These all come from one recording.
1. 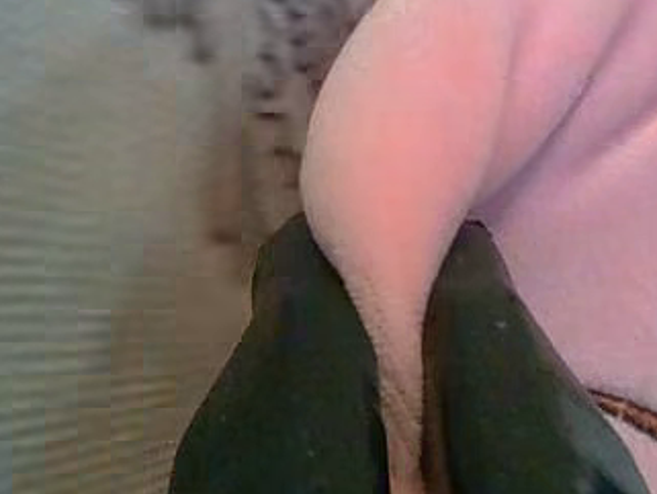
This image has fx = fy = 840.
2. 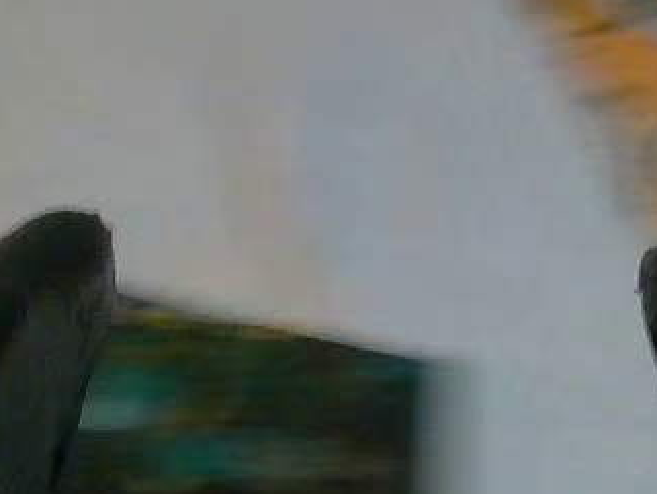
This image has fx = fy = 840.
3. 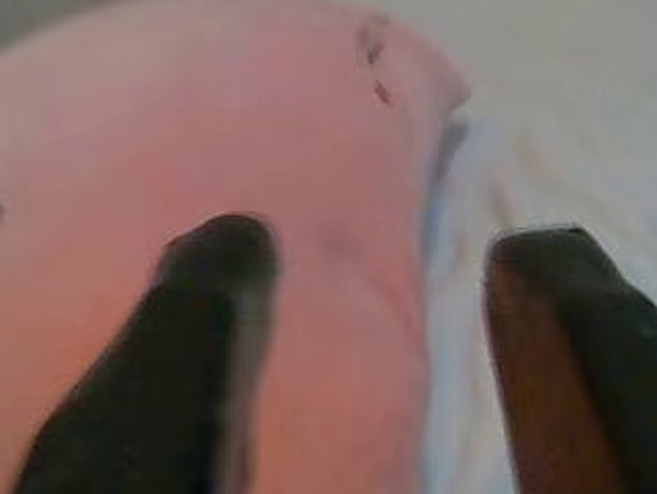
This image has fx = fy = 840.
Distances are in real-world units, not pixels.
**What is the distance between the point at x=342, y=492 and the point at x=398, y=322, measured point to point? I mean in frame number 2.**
3.6 inches

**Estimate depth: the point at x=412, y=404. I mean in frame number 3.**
10.3 inches

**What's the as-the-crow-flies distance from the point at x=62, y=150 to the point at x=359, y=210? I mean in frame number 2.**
6.3 inches

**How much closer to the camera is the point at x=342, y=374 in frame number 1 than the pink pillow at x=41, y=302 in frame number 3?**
6.6 inches

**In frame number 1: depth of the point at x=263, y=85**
4.7 inches

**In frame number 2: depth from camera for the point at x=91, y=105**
18.5 inches

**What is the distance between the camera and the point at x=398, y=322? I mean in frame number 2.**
14.2 inches

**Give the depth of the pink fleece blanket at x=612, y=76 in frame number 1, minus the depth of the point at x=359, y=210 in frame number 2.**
-12.5 inches

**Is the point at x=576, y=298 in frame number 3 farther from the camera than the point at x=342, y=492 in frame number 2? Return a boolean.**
False

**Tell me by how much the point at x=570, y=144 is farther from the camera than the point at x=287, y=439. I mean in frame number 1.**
1.4 inches

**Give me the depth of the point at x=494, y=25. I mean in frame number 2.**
23.4 inches

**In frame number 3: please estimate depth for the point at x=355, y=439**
9.4 inches

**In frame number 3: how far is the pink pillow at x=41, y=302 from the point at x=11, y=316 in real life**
0.4 inches

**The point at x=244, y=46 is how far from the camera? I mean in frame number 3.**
14.3 inches

